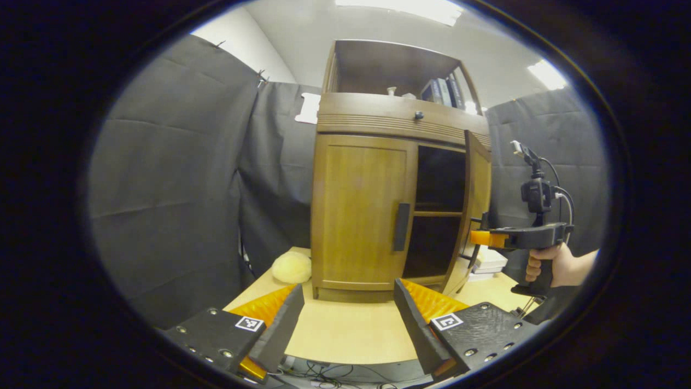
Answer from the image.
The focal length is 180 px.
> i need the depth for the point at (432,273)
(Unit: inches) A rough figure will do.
roughly 22 inches
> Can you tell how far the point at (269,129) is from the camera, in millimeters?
roughly 931 millimeters
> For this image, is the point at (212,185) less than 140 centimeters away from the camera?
yes
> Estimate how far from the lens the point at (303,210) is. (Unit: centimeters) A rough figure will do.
roughly 99 centimeters
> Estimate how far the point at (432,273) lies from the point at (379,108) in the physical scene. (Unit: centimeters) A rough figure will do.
roughly 69 centimeters
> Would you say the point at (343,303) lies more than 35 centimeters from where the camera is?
yes
